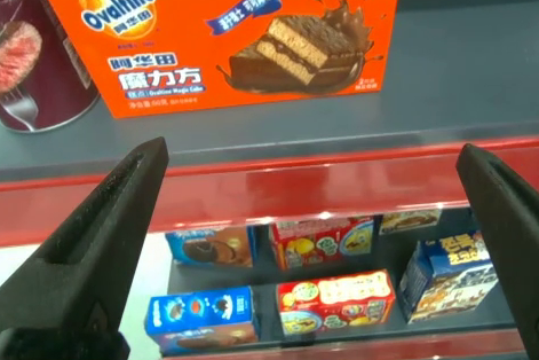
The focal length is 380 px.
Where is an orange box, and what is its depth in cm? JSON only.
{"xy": [199, 37], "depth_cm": 19.5}
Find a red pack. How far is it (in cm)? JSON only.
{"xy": [347, 300], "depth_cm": 46.2}
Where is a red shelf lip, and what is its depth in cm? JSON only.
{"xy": [1, 214], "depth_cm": 21.4}
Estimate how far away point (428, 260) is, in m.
0.419
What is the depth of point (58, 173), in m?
0.210
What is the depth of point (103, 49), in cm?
19.7
